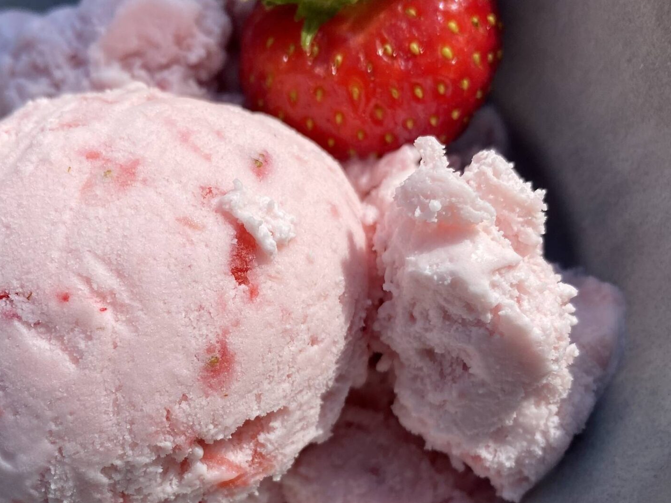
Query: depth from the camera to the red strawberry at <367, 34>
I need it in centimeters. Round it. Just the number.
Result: 13
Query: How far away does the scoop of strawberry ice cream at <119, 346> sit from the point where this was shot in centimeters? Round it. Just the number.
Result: 12
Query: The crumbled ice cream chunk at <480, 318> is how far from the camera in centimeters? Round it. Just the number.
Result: 12
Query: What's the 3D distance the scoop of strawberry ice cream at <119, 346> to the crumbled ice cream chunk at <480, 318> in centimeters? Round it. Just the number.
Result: 4
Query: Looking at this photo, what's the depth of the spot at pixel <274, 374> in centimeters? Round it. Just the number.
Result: 13
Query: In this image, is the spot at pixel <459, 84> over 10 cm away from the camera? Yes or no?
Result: Yes
